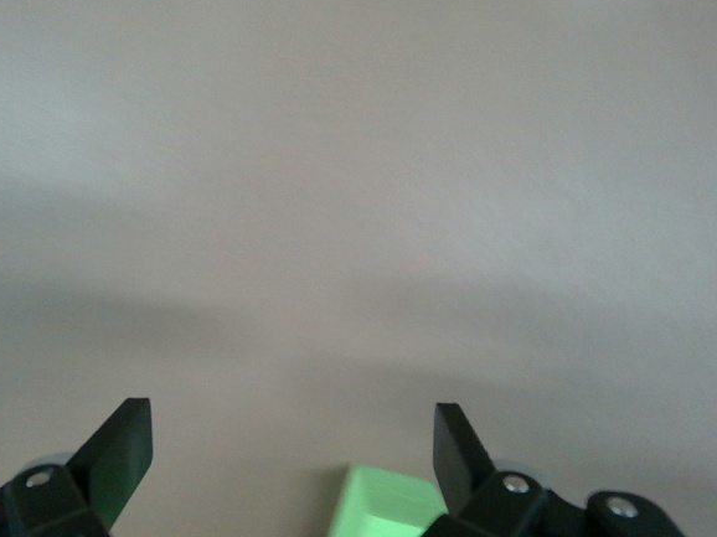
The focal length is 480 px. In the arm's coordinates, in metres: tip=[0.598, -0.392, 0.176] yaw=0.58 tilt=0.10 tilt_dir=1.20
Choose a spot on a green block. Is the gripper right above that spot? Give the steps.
Green block: pixel (388, 505)
Spot straight below the gripper: (290, 326)
Error right in the image ≈ 0.060 m
Error up in the image ≈ -0.110 m
Image right, in the arm's axes = (cos(yaw), sin(yaw)) = (cos(0.58), sin(0.58)) = (0.836, 0.548)
Image up, in the arm's axes = (-sin(yaw), cos(yaw)) = (-0.548, 0.836)
Move = error right * image right + error up * image up = 0.060 * (0.836, 0.548) + (-0.110) * (-0.548, 0.836) = (0.110, -0.059) m
New position = tip + move = (0.598, -0.392) + (0.110, -0.059) = (0.708, -0.451) m
Length of the move = sqrt(0.110^2 + (-0.059)^2) = 0.125 m
Lined up (within 0.02 m)? 0.125 >= 0.02, so no
